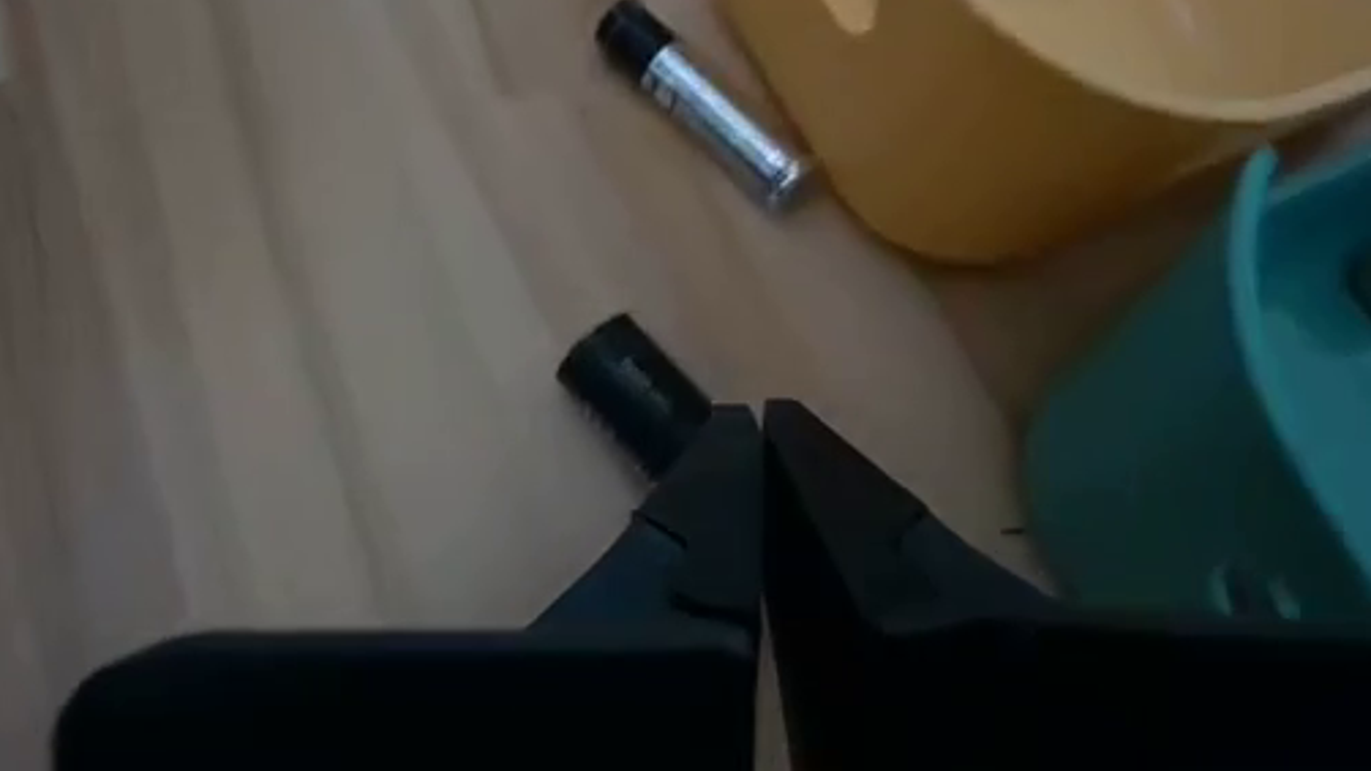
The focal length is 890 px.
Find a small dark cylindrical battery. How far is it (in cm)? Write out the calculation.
Position in the image: (625, 382)
Edges: (605, 421), (671, 361)
Size in pixels = √((671 - 605)² + (421 - 361)²) = 89 px
Actual size ≈ 1.3 cm
Depth = focal length · actual size / size in pixels = 890 · 1.3 / 89 = 13.0 cm
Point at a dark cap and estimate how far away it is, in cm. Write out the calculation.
Position in the image: (707, 115)
Edges: (606, 12), (792, 195)
Size in pixels = √((792 - 606)² + (195 - 12)²) = 261 px
Actual size ≈ 4.4 cm
Depth = focal length · actual size / size in pixels = 890 · 4.4 / 261 = 15.0 cm
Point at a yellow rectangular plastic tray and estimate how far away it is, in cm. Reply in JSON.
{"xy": [1056, 9], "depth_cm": 16.6}
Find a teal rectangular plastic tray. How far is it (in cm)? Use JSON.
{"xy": [1233, 445], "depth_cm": 7.9}
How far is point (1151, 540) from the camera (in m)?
0.097
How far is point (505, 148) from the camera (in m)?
0.143
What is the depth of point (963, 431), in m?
0.134
